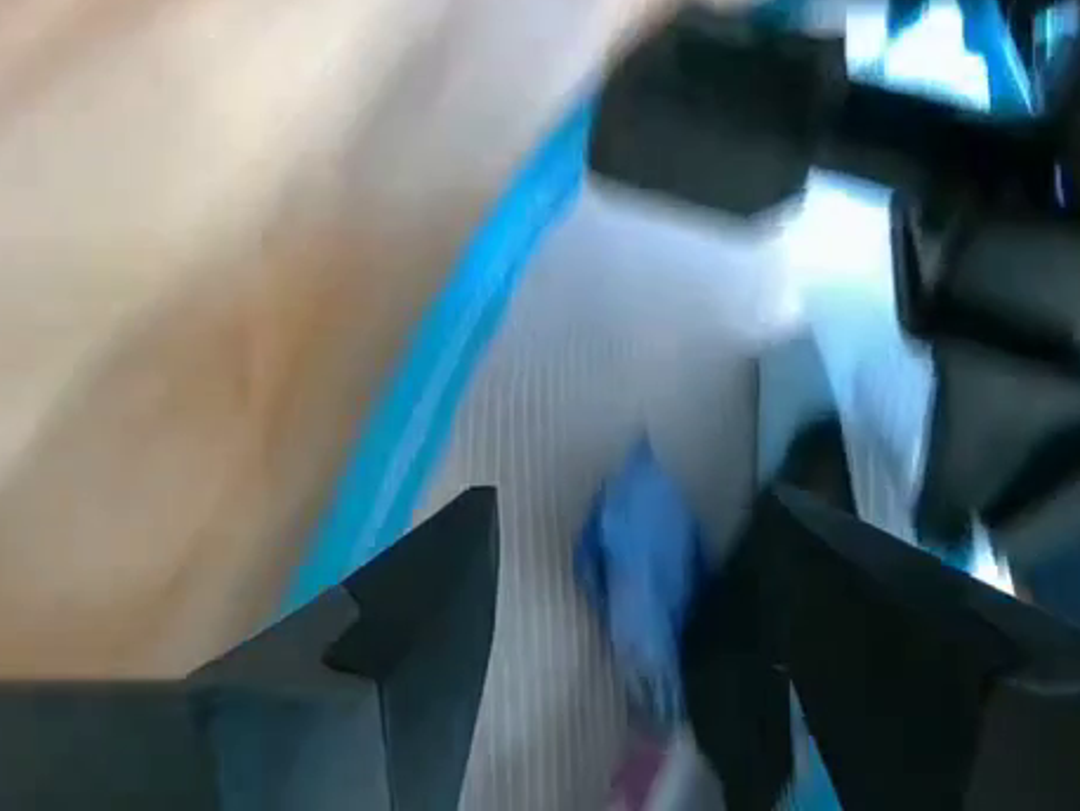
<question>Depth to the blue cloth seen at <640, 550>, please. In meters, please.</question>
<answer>Estimated at 0.163 m.</answer>
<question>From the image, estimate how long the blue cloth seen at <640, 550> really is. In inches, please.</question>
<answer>It comes to about 1.9 in.</answer>
